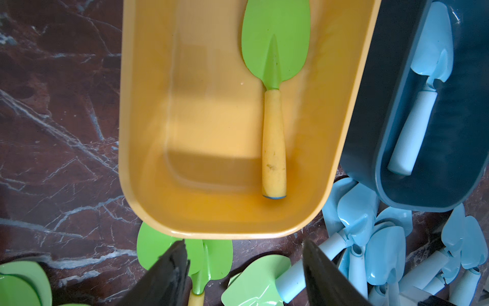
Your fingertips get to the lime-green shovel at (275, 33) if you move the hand 3.1cm right, 10.9cm up and 13.4cm forward.
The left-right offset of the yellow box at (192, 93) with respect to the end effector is 5.0cm left.
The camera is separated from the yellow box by 16.7cm.
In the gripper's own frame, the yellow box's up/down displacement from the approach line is 6.0cm up.
